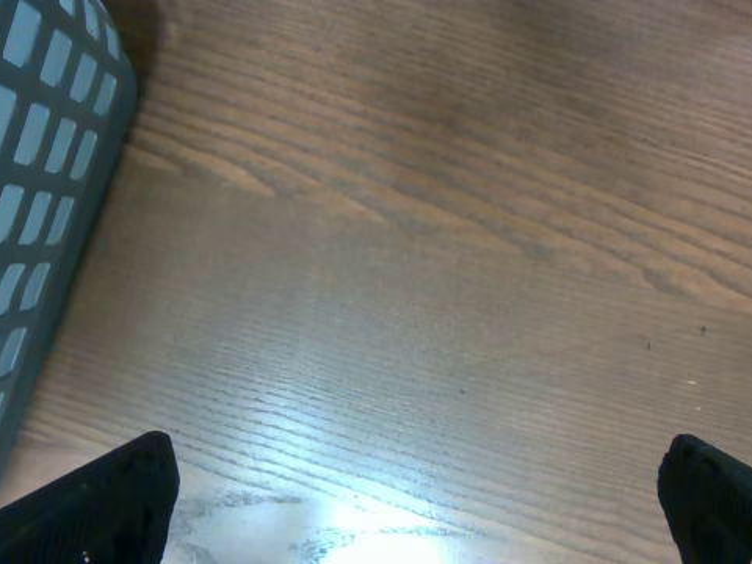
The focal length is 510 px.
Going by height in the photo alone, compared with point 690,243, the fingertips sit lower.
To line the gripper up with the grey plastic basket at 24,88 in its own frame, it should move 16 cm left and 5 cm up.
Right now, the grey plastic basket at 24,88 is 22 cm from the gripper tips.
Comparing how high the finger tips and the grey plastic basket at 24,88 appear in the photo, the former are lower.
